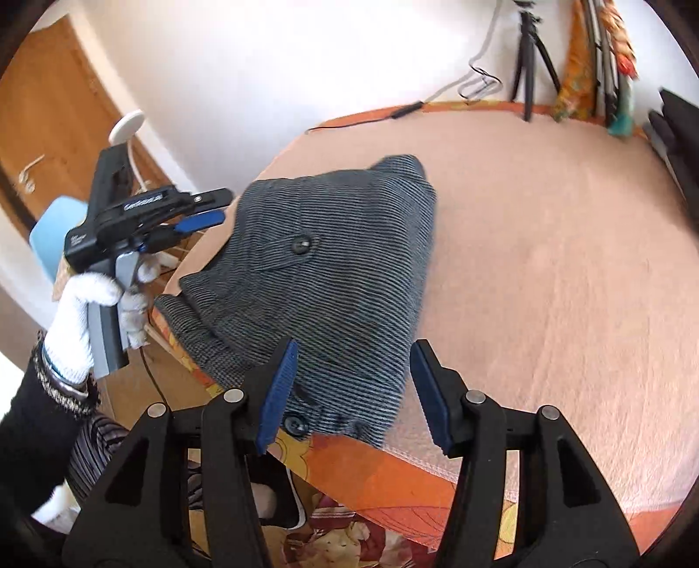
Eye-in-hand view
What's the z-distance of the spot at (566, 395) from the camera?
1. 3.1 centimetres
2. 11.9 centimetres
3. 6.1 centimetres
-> 2
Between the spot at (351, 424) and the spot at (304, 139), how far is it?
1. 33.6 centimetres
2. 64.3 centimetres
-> 2
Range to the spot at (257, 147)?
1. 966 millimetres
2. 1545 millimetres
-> 1
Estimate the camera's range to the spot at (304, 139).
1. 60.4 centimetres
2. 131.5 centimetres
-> 1
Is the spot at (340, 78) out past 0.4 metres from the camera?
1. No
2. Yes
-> 2
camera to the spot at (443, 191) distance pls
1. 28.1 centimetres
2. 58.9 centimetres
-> 1
